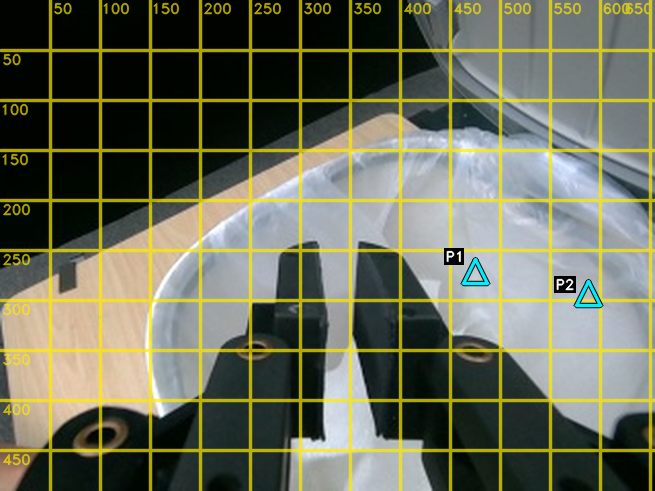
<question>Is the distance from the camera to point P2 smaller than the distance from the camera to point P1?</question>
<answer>Yes</answer>
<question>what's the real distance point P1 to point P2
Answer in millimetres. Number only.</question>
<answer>68</answer>
